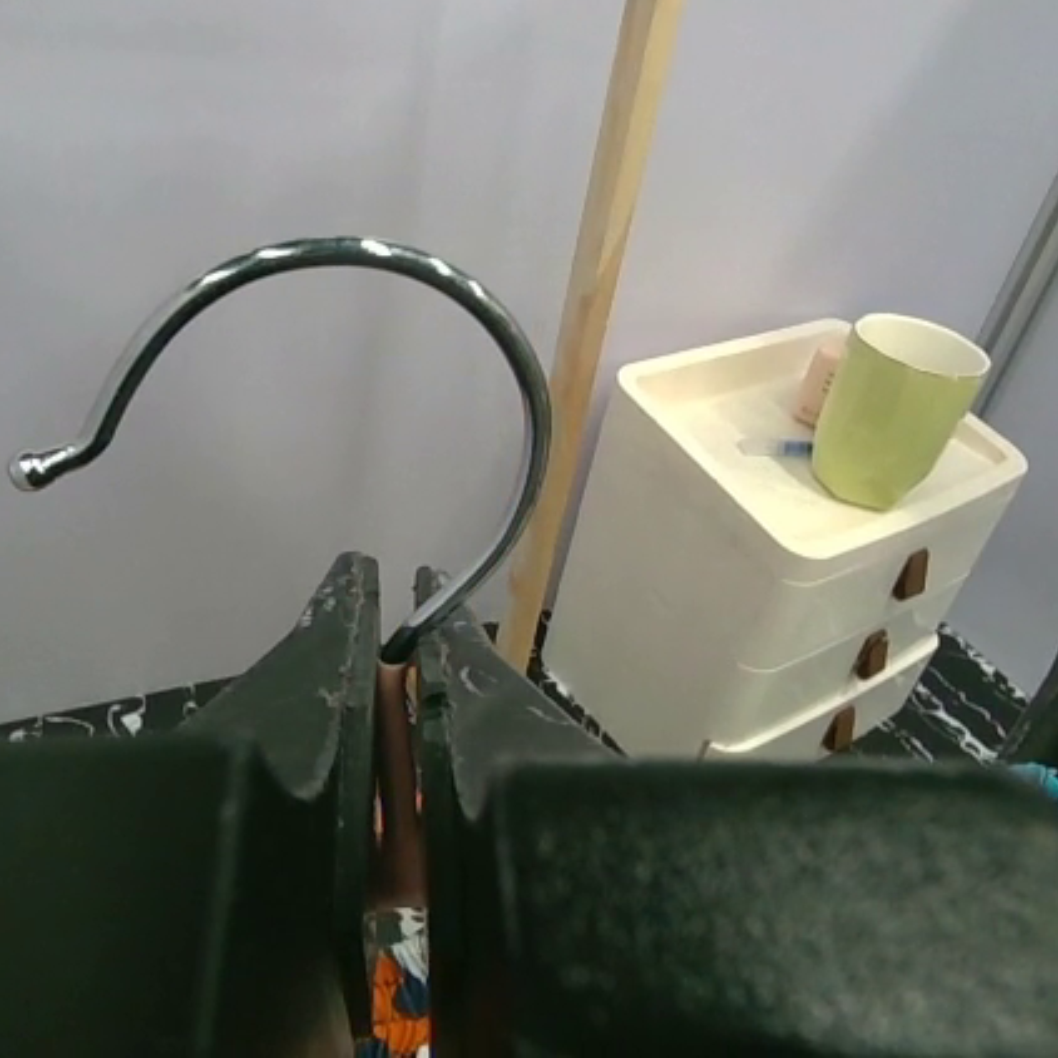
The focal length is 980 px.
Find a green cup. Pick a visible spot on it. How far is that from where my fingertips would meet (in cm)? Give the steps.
Where the fingertips would meet: pixel (407, 592), depth ≈ 14.9 cm
Green cup: pixel (908, 374), depth ≈ 58.9 cm
Forward = object depth - fingertip depth = 58.9 - 14.9 = 44.0 cm
Right of the fingertips ≈ 29.9 cm
Down from the fingertips ≈ -7.4 cm
Total distance = sqrt(forward^2 + right^2 + down^2) = sqrt(44.0^2 + 29.9^2 + (-7.4)^2) = 53.7 cm
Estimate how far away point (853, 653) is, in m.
0.707
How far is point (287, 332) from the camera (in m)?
0.624
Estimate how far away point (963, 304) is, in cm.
89.0
